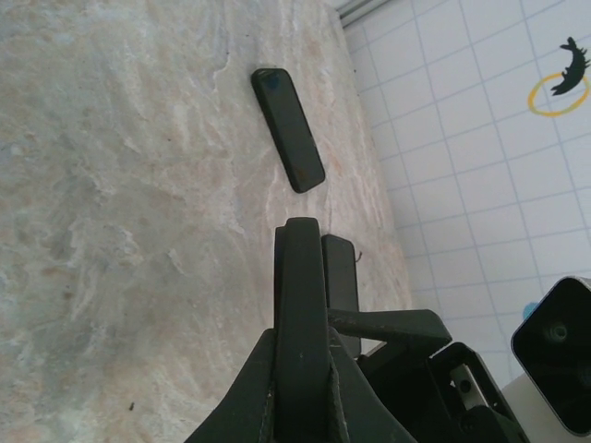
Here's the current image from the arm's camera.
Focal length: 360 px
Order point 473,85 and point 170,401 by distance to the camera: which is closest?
point 170,401
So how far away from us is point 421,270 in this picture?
about 29.1 inches
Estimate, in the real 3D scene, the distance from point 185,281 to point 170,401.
about 3.3 inches
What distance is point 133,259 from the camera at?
about 9.8 inches
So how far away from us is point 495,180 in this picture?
about 25.3 inches
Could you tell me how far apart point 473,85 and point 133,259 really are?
about 25.2 inches
